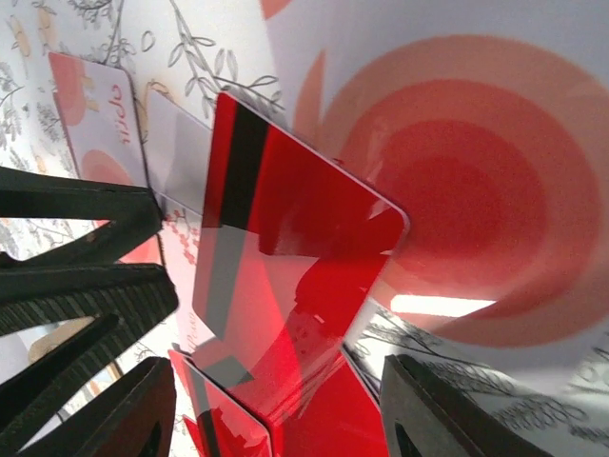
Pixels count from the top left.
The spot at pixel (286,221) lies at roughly 10 centimeters from the camera.
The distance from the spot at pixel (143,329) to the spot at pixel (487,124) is 9 centimeters.
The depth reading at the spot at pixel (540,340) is 7 centimeters.
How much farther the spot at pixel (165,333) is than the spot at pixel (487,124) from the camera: 12 centimeters.
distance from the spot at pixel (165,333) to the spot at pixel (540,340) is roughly 16 centimeters
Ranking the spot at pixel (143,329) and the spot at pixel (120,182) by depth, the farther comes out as the spot at pixel (120,182).
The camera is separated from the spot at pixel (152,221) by 13 centimeters.
